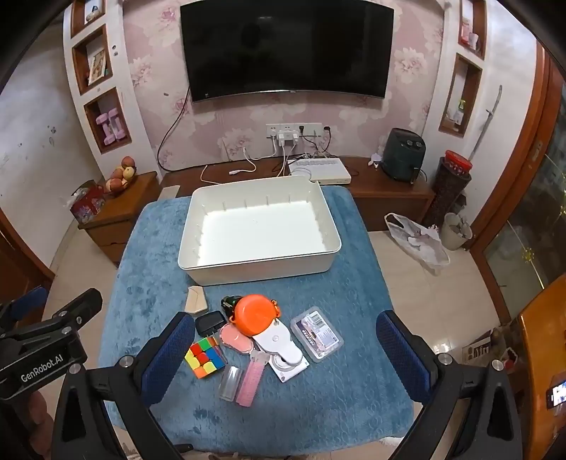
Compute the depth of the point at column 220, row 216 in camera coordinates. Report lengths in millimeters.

553 mm

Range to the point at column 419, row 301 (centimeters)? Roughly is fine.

109 cm

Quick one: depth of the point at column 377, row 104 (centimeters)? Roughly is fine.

100 cm

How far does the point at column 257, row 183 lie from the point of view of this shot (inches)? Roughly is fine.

20 in

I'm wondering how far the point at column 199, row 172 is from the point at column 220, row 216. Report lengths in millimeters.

849 mm

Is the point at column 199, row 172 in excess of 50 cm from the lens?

Yep

